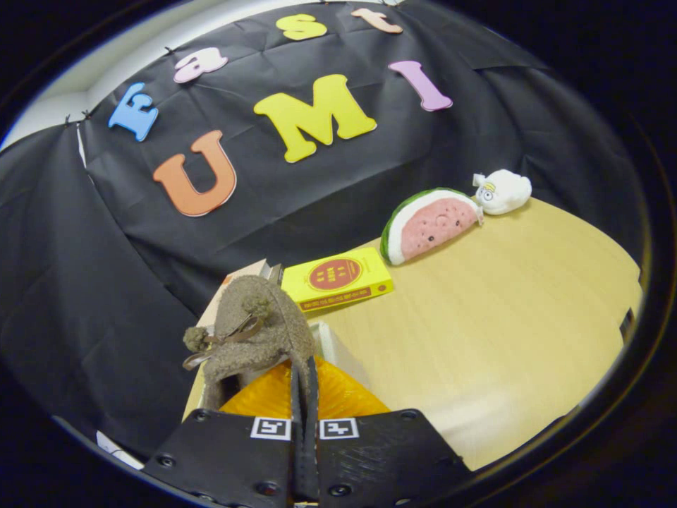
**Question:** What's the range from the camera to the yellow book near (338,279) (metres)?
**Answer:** 0.530

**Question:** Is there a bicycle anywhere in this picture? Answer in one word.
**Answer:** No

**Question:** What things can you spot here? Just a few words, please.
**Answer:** Watermelon plush, white plush, yellow box, colorful letters, brown fuzzy item

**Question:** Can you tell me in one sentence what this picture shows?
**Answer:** A gripper holds a brown fuzzy item with pom-poms over a wooden table with plush toys and a yellow box, in front of a black cloth decorated with colorful letters.

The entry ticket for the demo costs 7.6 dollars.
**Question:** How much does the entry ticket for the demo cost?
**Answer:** The entry ticket costs 7.6 dollars.

